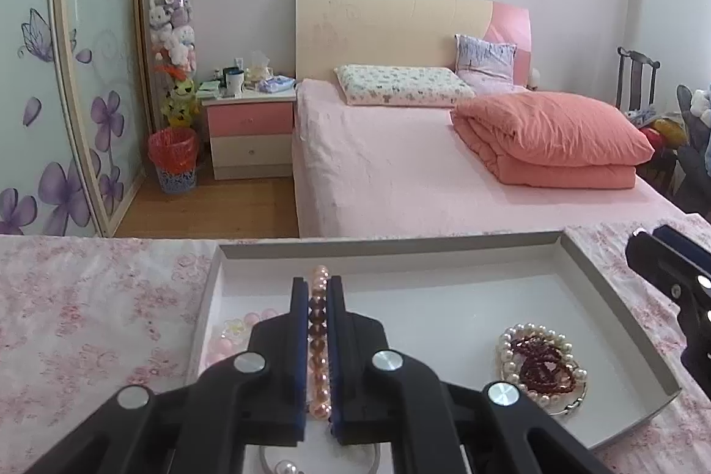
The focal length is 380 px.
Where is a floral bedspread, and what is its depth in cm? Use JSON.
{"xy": [10, 337], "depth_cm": 22.0}
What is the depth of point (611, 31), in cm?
204.5
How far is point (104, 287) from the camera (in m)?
0.29
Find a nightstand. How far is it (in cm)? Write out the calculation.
Location: (251, 128)
Edges: (248, 90), (252, 177)
Apparent span = sqrt((252 - 248)**2 + (177 - 90)**2) = 87 px
Physical span ~ 45.9 cm
Distance = focal length * physical span / apparent span = 380 * 45.9 / 87 = 200.5 cm
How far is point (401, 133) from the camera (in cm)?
143.1
